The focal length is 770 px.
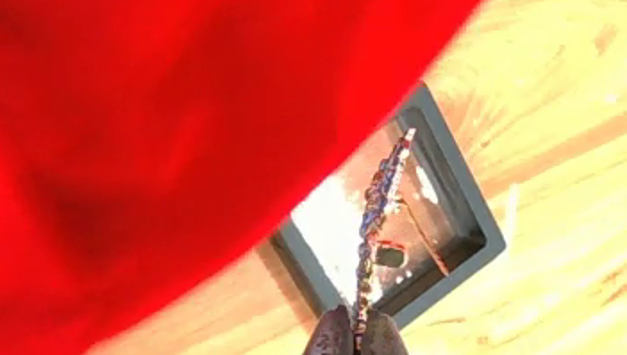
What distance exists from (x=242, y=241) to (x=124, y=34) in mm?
71

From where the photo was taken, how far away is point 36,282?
0.746 ft

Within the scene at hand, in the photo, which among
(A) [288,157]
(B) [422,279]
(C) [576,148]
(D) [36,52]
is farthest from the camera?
(C) [576,148]

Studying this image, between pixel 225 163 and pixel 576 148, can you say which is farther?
pixel 576 148

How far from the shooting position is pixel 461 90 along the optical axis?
11.32 inches

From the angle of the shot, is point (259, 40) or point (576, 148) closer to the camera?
point (259, 40)

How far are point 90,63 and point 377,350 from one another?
144 mm

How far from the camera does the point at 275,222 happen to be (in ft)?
0.817

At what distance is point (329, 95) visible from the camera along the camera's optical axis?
245mm

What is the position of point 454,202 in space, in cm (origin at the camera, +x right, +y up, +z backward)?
(5.2, -1.0, -28.4)

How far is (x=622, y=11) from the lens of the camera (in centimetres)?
31.5

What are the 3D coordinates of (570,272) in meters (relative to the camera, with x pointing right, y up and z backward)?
(0.106, -0.039, -0.309)

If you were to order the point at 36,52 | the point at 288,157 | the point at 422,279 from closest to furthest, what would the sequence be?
the point at 36,52, the point at 288,157, the point at 422,279

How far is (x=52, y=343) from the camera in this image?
0.765ft

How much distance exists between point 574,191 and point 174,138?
0.541 feet

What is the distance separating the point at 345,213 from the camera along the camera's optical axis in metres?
0.270

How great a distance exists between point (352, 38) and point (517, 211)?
102 mm

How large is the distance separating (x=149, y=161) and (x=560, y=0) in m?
0.173

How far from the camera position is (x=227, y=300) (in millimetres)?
257

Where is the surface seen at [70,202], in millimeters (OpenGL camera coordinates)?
(-72, -8, -235)

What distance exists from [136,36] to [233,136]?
0.131 feet

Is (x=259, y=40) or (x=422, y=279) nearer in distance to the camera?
(x=259, y=40)

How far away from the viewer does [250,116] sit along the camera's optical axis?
24.1cm
